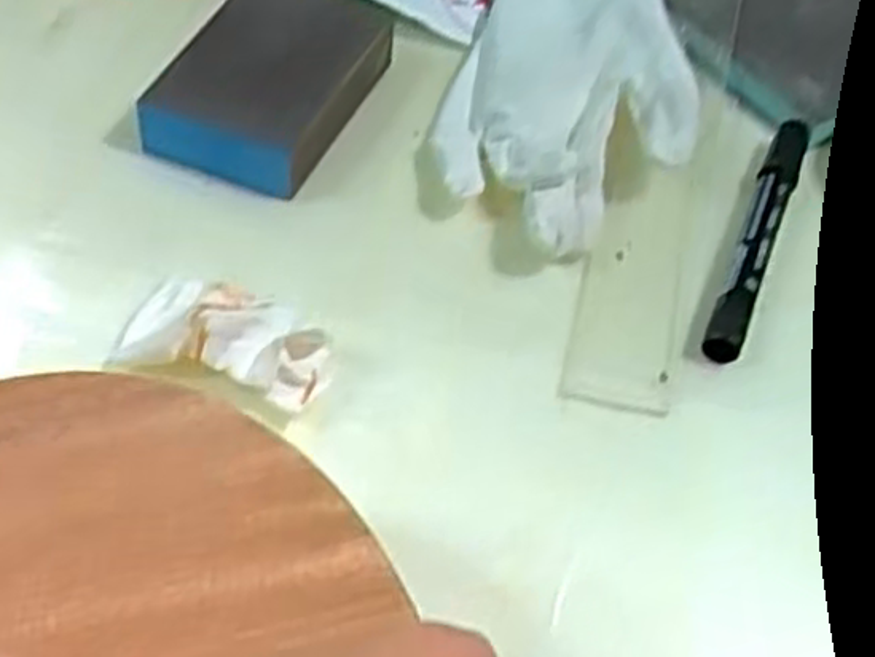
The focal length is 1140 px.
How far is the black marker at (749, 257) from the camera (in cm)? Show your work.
Edges: (796, 120), (714, 365)
True span across the view ≈ 9.8 cm
Span in pixels = √((796 − 714)² + (365 − 120)²) = 258 px
Depth = focal length × true span ÷ span in pixels = 1140 × 9.8 ÷ 258 = 43.3 cm
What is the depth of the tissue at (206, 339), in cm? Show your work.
Edges: (124, 326), (327, 382)
True span across the view ≈ 7.3 cm
Span in pixels = √((327 − 124)² + (382 − 326)²) = 211 px
Depth = focal length × true span ÷ span in pixels = 1140 × 7.3 ÷ 211 = 39.4 cm
